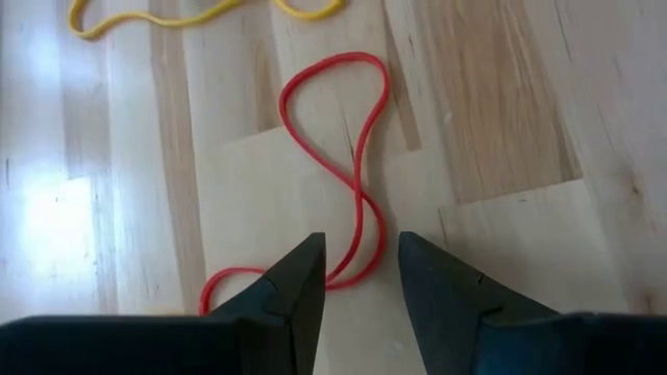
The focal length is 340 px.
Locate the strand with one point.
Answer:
(360,234)

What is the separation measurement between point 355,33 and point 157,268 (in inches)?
4.83

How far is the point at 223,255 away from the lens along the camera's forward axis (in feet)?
0.427

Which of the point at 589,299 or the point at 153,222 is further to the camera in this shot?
the point at 153,222

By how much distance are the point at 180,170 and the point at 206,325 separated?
0.121 m

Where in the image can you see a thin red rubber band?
(349, 147)

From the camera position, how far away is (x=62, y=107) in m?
0.168

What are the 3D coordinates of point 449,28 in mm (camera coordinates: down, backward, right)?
(-58, -119, 40)

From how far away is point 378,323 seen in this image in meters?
0.111

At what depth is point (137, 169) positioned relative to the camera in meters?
0.149

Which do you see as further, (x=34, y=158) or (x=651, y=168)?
(x=34, y=158)

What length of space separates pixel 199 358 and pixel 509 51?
12.4 cm

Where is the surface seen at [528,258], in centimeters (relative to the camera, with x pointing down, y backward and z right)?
(2.1, -10.2, 5.9)

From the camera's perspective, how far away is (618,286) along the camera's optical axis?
94 millimetres

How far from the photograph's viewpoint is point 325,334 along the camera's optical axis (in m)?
0.115

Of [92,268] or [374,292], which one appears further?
[92,268]

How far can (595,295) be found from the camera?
95mm

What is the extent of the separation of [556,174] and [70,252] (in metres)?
0.197

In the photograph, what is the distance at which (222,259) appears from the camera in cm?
13.0
